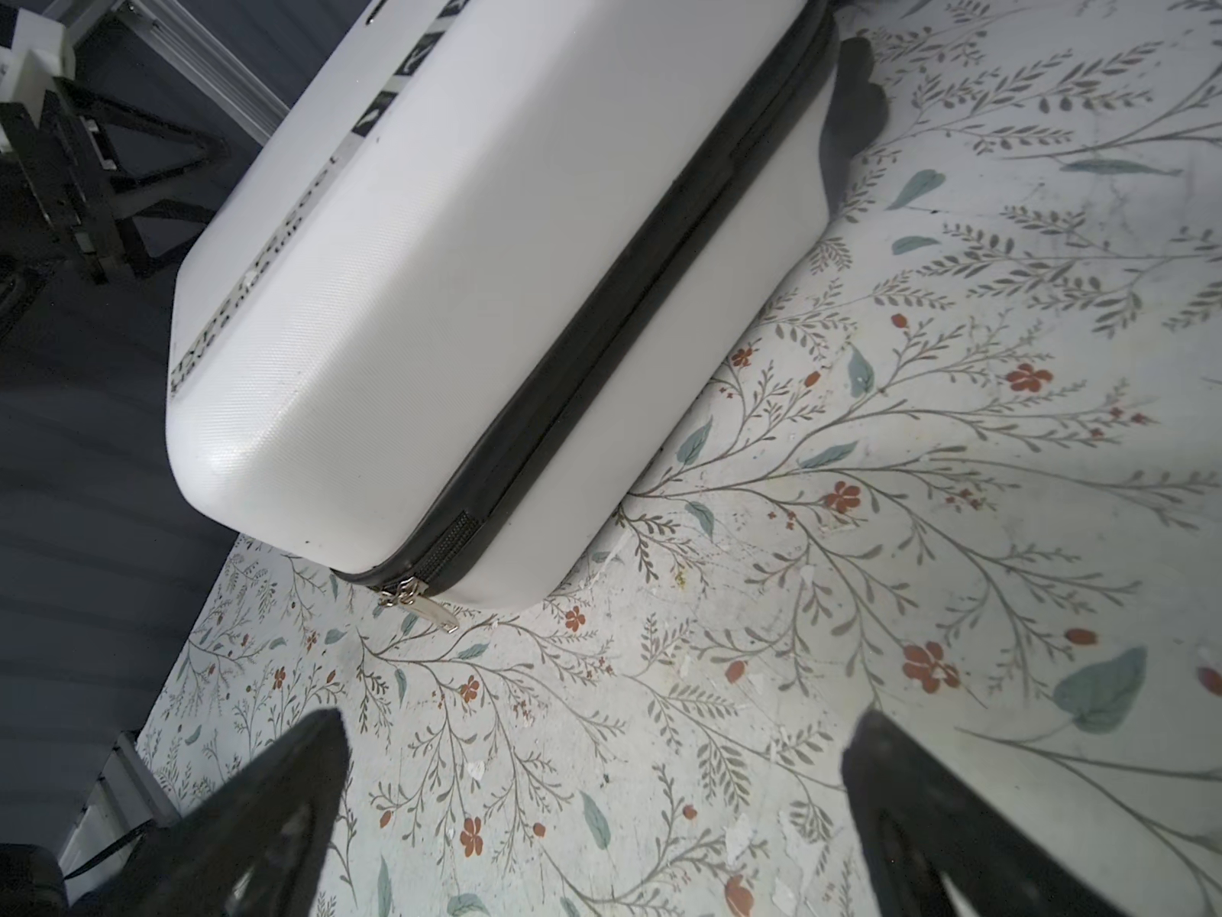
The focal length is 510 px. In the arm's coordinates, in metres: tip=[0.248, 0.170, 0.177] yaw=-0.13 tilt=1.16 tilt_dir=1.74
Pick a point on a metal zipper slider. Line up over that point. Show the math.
Metal zipper slider: pixel (406, 597)
Spot straight below the gripper: (815, 785)
Offset right in the picture ≈ -0.136 m
Offset up in the picture ≈ 0.069 m
Picture right, in the arm's axes = (cos(yaw), sin(yaw)) = (cos(-0.13), sin(-0.13)) = (0.992, -0.130)
Picture up, in the arm's axes = (-sin(yaw), cos(yaw)) = (0.130, 0.992)
Move = offset right × picture right + offset up × picture up = -0.136 × (0.992, -0.130) + 0.069 × (0.130, 0.992) = (-0.126, 0.086) m
New position = tip + move = (0.248, 0.170) + (-0.126, 0.086) = (0.122, 0.256) m
Length of the move = √((-0.126)² + 0.086²) = 0.153 m
Lined up before moving (within 0.02 m)? 0.153 ≥ 0.02, so no
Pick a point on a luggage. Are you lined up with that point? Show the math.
Luggage: pixel (483, 269)
Spot straight below the gripper: (815, 785)
Offset right in the picture ≈ -0.039 m
Offset up in the picture ≈ 0.143 m
Picture right, in the arm's axes = (cos(yaw), sin(yaw)) = (cos(-0.13), sin(-0.13)) = (0.992, -0.130)
Picture up, in the arm's axes = (-sin(yaw), cos(yaw)) = (0.130, 0.992)
Move = offset right × picture right + offset up × picture up = -0.039 × (0.992, -0.130) + 0.143 × (0.130, 0.992) = (-0.020, 0.147) m
New position = tip + move = (0.248, 0.170) + (-0.020, 0.147) = (0.228, 0.317) m
Length of the move = √((-0.020)² + 0.147²) = 0.148 m
Lined up (within 0.02 m)? 0.148 ≥ 0.02, so no
